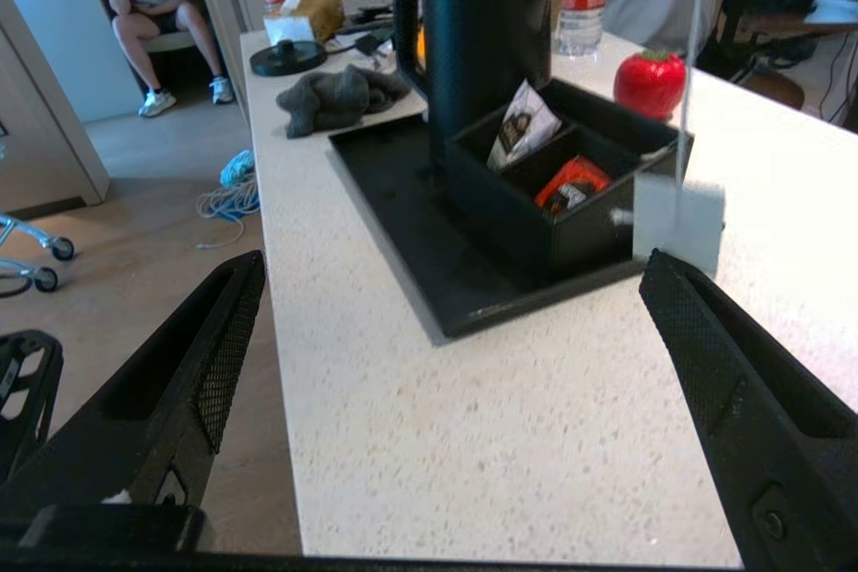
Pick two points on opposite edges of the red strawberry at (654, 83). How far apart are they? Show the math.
Actual span ≈ 7.6 cm
Endpoints: (615, 74), (683, 91)
Apparent span = sqrt((683 - 615)^2 + (91 - 74)^2) = 70 px
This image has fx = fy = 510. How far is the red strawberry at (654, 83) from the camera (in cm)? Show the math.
Depth = focal length * actual span / apparent span = 510 * 7.6 / 70 = 55.4 cm
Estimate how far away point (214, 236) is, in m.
2.013
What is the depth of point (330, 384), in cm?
35.1
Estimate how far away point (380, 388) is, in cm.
34.1
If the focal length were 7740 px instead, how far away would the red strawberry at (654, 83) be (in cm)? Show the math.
Depth = focal length * actual span / apparent span = 7740 * 7.6 / 70 = 840.3 cm
